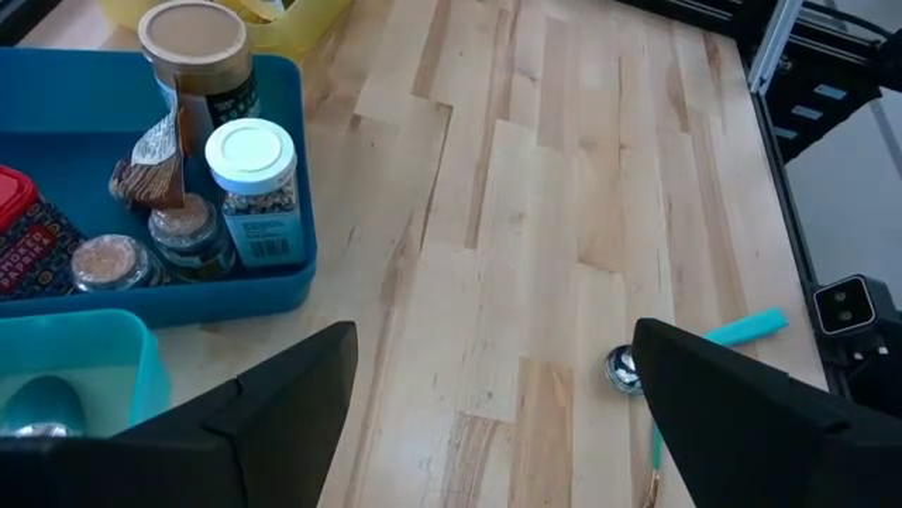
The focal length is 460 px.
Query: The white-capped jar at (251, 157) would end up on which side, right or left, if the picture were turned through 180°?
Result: right
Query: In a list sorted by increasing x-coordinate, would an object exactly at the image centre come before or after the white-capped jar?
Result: after
